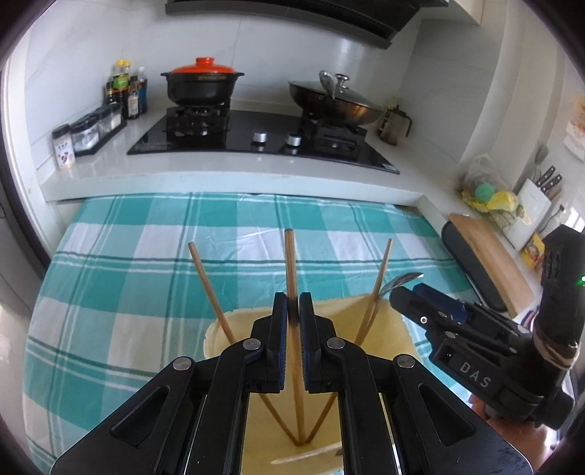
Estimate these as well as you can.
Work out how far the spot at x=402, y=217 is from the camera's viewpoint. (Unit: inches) 20.8 inches
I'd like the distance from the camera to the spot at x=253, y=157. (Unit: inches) 18.4 inches
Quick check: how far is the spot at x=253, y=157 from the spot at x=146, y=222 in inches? 10.3 inches
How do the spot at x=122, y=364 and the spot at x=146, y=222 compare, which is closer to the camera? The spot at x=122, y=364
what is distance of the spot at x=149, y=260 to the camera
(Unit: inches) 11.6 inches
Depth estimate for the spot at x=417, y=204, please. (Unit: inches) 22.2 inches
